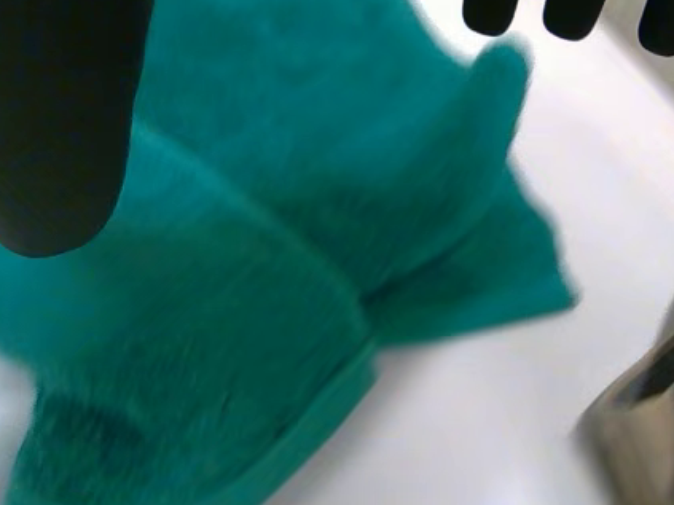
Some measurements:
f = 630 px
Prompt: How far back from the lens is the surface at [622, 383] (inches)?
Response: 12.4 inches.

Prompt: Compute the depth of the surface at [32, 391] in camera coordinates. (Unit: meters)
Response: 0.194 meters.

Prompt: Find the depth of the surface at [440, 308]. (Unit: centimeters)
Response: 28.5 centimeters.

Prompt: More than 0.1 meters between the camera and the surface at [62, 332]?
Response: Yep.

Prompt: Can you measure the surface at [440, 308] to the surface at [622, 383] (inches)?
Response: 4.4 inches.

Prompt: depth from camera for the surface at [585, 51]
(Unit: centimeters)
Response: 57.3 centimeters.

